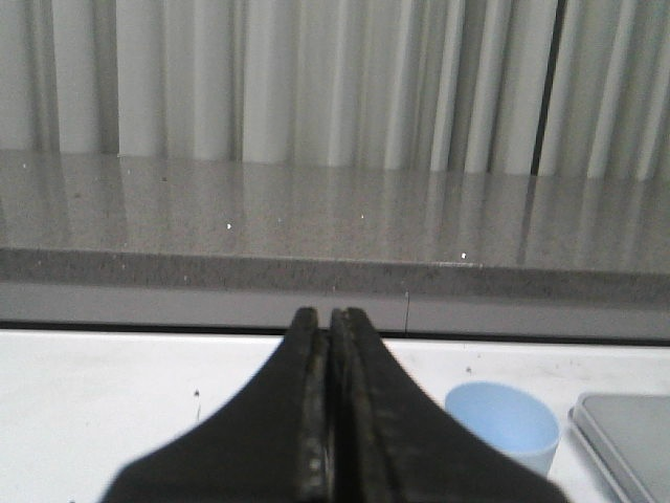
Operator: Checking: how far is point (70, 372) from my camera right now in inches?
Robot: About 20.1 inches
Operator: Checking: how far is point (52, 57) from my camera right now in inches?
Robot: About 43.1 inches
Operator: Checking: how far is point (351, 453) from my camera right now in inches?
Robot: About 3.2 inches
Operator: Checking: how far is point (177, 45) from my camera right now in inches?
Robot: About 43.0 inches
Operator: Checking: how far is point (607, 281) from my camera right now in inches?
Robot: About 23.1 inches
